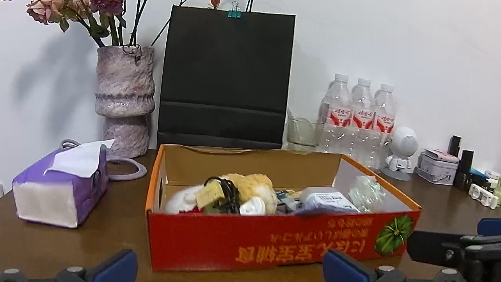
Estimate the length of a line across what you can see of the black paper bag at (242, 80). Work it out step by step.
Actual span ≈ 24.8 cm
Opposite edges: (162, 74), (288, 84)
Apparent span = √((288 − 162)² + (84 − 74)²) = 126 px
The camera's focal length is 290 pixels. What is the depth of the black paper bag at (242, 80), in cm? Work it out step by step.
Distance = focal length × actual span ÷ apparent span = 290 × 24.8 ÷ 126 = 57.1 cm
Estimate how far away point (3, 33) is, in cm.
57.5
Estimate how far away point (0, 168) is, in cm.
72.3
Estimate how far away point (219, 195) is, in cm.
33.0
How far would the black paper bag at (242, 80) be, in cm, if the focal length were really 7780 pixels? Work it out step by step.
Distance = focal length × actual span ÷ apparent span = 7780 × 24.8 ÷ 126 = 1531.3 cm
